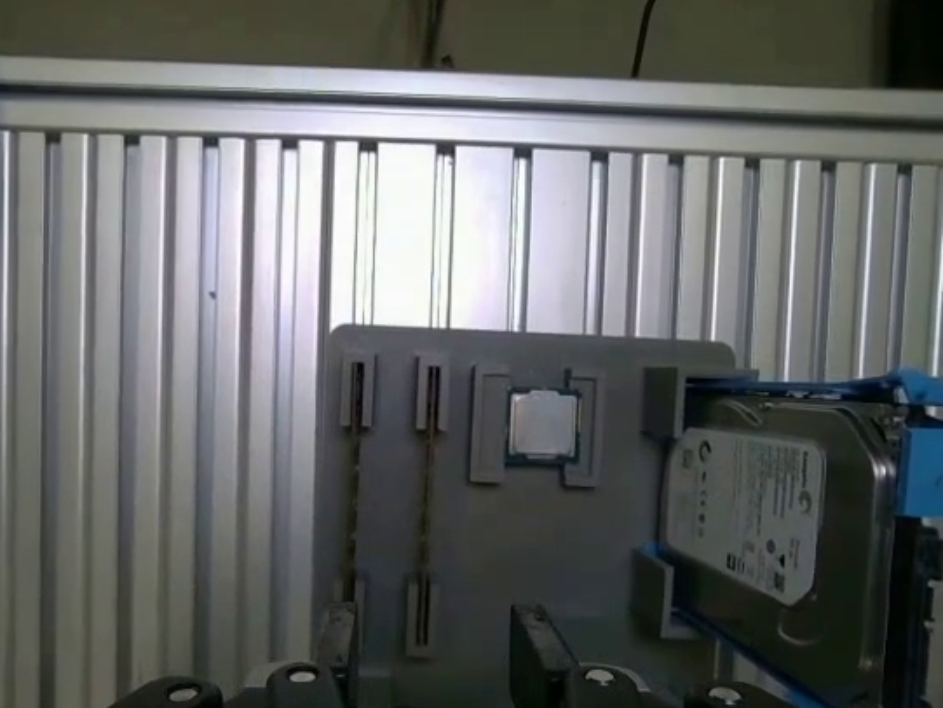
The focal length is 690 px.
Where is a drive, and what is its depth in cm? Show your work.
Pixel: (767, 541)
Edge pixels: (788, 682), (811, 395)
Size in pixels = √((811 - 788)² + (682 - 395)²) = 288 px
Real size ≈ 10.2 cm
Distance from the camera = focal length × real size / size in pixels = 690 × 10.2 / 288 = 24.4 cm
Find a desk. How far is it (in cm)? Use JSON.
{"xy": [143, 332], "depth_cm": 35.0}
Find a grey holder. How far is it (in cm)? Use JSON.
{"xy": [525, 560], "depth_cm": 35.0}
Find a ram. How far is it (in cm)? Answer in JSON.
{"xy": [424, 510], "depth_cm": 34.6}
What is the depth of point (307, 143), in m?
0.348
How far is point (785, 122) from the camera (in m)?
0.352
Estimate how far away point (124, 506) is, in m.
0.353
